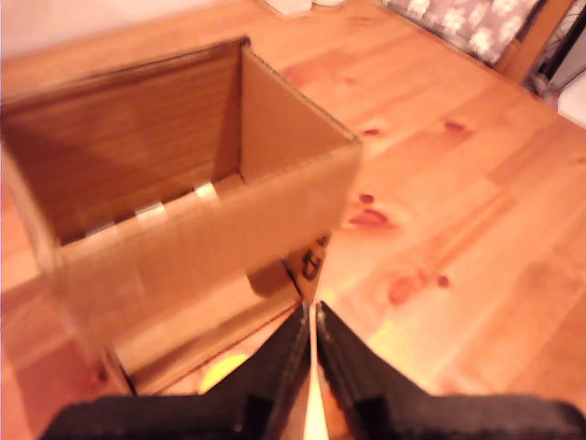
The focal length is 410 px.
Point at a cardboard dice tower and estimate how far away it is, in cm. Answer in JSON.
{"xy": [166, 179], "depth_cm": 28.4}
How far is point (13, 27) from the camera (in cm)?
47.5
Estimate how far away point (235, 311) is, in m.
0.31
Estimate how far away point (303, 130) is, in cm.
23.1
